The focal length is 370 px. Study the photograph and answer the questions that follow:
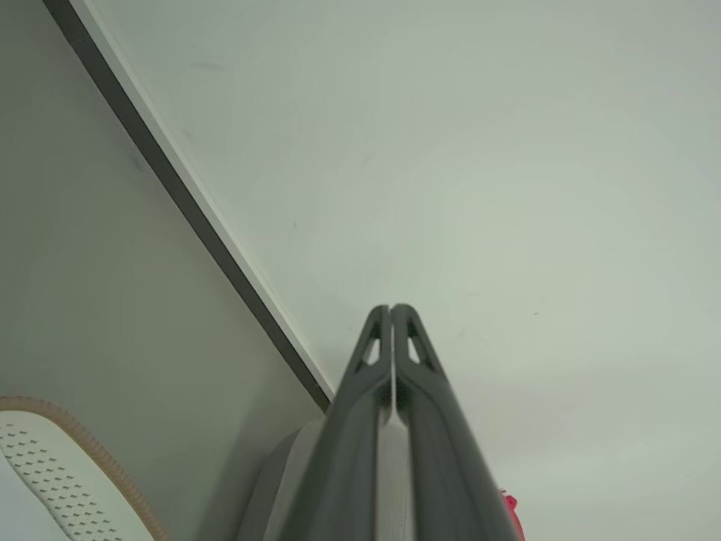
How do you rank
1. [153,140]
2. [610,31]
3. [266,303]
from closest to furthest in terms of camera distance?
[610,31], [153,140], [266,303]

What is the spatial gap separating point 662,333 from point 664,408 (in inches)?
10.20

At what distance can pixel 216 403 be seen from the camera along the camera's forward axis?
0.689m

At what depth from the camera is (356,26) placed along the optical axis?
52.5 centimetres

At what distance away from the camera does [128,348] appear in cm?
56.3

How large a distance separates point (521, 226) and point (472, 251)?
0.319 feet

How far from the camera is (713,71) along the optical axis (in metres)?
0.471

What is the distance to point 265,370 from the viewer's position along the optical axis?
2.781 ft

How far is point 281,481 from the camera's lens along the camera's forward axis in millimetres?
658

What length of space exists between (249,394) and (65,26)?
0.707m

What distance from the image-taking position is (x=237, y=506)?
2.173ft

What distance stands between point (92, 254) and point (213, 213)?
223 mm

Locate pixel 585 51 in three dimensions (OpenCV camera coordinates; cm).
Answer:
(31.2, -30.5, 49.1)

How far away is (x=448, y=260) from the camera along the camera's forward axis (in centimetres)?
69.9

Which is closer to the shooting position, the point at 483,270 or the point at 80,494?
the point at 80,494

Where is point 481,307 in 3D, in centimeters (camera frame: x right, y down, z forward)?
(25.3, 7.7, 74.5)

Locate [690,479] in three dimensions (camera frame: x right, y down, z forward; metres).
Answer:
(0.957, 0.605, 0.939)

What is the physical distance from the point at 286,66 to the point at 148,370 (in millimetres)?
515

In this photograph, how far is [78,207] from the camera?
0.548 meters

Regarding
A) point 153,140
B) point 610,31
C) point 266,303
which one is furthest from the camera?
point 266,303

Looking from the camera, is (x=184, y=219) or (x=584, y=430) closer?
(x=184, y=219)

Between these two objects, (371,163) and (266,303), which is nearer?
(371,163)
